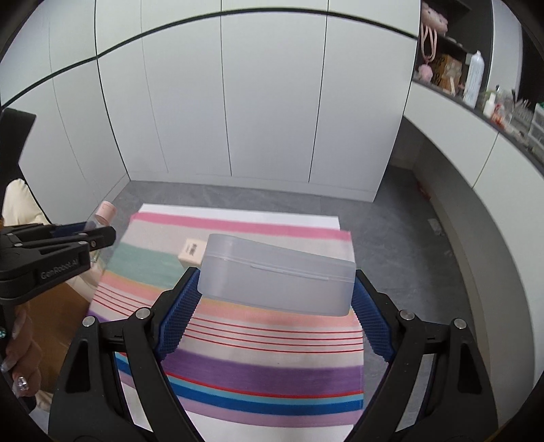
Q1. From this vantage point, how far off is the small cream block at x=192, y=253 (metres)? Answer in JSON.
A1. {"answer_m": 0.375}

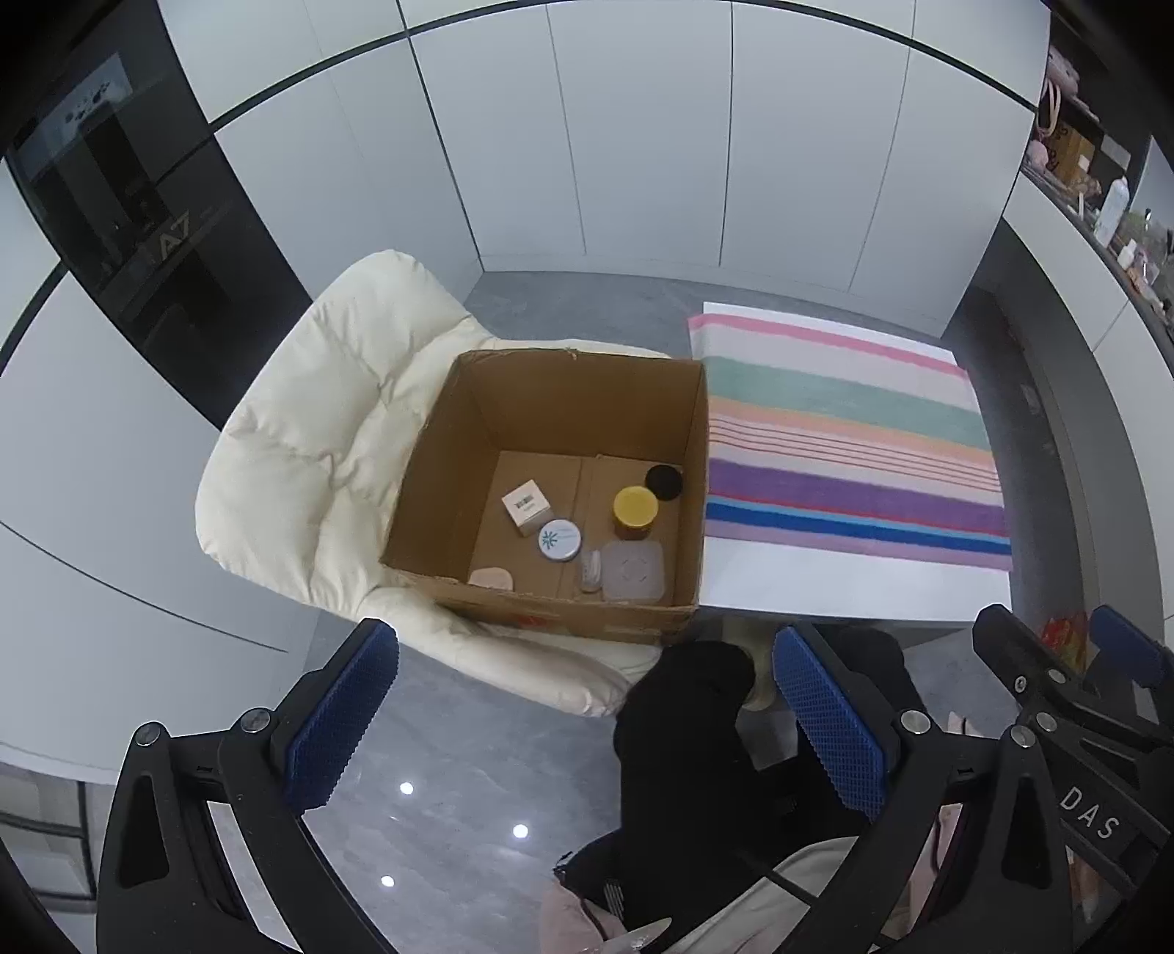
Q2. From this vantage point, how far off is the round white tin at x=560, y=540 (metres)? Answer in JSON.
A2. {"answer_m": 0.604}

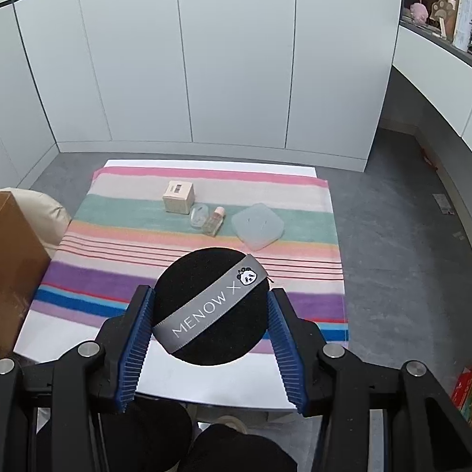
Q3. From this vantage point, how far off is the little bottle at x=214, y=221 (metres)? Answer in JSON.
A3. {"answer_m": 0.575}

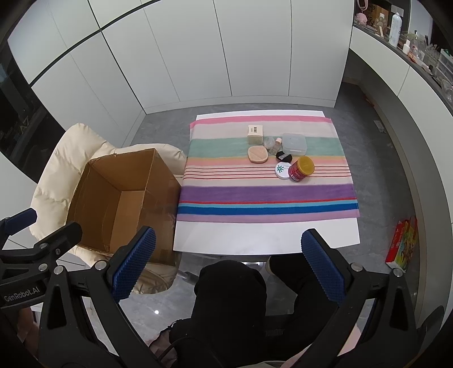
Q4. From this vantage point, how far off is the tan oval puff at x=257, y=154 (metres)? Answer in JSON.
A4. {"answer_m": 0.553}

